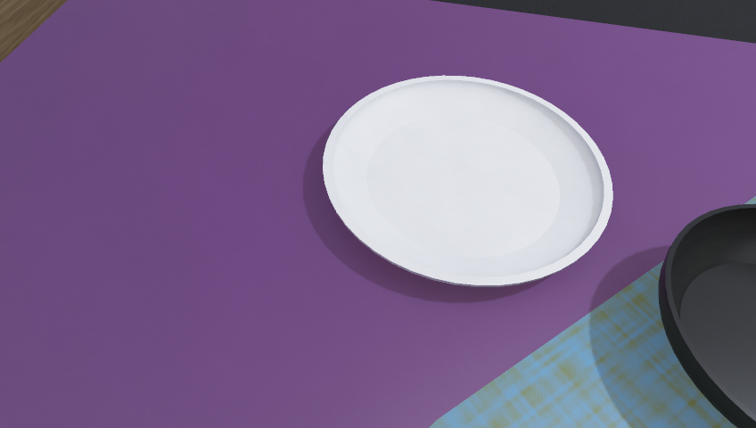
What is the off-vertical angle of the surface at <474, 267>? 69 degrees
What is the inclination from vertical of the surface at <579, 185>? 67 degrees
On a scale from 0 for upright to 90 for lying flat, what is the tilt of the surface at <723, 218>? 7 degrees
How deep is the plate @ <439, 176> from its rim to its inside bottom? 1.2 centimetres
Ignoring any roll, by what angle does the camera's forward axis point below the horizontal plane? 51 degrees
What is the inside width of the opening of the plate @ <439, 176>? 14.3 centimetres
